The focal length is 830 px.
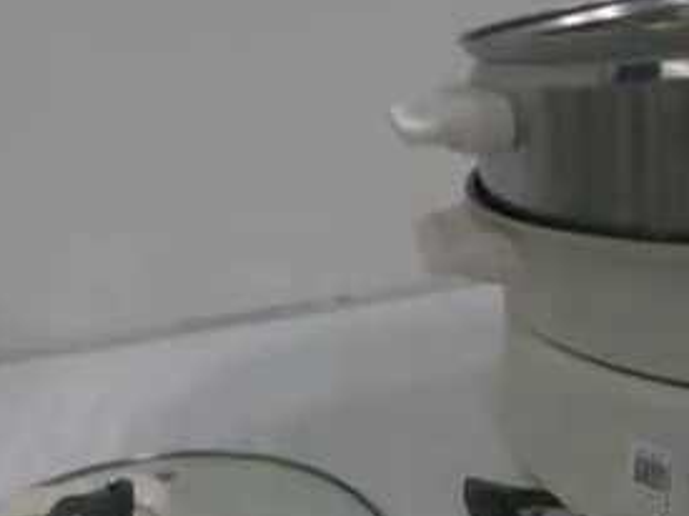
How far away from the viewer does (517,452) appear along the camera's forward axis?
420 mm

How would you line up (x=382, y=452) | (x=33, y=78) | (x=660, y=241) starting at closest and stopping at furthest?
1. (x=660, y=241)
2. (x=382, y=452)
3. (x=33, y=78)

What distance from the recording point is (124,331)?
705 mm

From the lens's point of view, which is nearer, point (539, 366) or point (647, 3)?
point (539, 366)

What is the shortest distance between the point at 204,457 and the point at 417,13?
1.248 feet

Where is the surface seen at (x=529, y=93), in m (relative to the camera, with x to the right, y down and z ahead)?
(0.070, -0.062, 0.329)

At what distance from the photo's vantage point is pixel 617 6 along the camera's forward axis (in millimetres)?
492

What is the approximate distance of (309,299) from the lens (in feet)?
2.341

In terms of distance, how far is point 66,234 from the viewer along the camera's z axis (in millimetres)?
677

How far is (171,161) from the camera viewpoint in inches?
26.37

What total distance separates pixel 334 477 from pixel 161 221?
31.8 centimetres

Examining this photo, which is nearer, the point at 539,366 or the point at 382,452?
the point at 539,366

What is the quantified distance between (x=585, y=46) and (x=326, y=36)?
383 mm

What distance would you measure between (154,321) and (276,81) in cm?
22.9

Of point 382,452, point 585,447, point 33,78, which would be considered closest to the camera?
point 585,447

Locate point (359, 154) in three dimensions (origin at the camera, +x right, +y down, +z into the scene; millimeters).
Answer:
(10, -84, 684)

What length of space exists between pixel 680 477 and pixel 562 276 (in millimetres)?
87

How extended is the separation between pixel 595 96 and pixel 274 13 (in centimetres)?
39.7

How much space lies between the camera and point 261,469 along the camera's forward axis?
0.463m

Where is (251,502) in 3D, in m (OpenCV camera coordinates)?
(-0.051, 0.132, 0.436)

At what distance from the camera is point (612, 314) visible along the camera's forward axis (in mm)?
325

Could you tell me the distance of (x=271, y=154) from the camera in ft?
2.220
